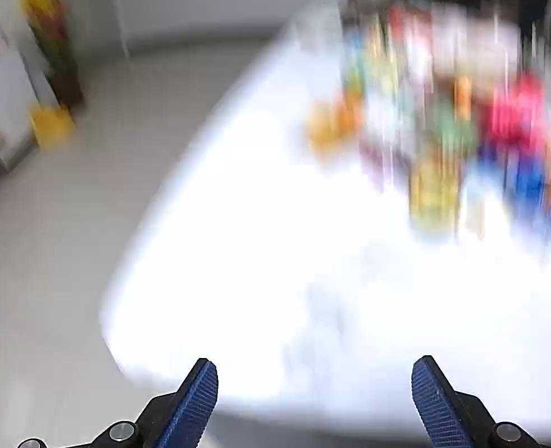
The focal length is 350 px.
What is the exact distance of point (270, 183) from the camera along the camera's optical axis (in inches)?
15.34

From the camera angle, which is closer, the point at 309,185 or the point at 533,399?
the point at 533,399

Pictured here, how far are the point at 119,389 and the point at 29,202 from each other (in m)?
1.410

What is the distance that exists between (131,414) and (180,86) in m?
2.182

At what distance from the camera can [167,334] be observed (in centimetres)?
27.6

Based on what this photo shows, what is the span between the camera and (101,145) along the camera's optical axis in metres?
1.948

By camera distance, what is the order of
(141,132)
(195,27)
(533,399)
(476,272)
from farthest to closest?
(195,27), (141,132), (476,272), (533,399)

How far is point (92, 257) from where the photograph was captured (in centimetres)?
133.9

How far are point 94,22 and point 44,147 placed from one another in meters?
2.095

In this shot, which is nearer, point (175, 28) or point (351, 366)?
point (351, 366)

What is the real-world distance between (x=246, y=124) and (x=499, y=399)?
0.450 metres

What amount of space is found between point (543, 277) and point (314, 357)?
249mm

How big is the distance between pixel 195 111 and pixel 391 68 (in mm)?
1787

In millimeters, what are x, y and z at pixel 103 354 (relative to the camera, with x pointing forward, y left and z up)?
(1031, 611, -422)

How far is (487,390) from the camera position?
21.1 centimetres

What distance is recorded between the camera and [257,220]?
0.353 meters

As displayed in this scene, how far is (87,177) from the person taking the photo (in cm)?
174.0

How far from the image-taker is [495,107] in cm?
31.6

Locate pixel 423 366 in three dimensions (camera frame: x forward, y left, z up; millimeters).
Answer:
(93, -45, -43)

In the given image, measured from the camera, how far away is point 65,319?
1.143m

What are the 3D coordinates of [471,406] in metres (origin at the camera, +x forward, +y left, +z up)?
(0.070, -0.051, -0.046)

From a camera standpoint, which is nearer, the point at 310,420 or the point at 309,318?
the point at 310,420

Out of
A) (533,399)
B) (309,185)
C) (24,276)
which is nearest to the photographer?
(533,399)
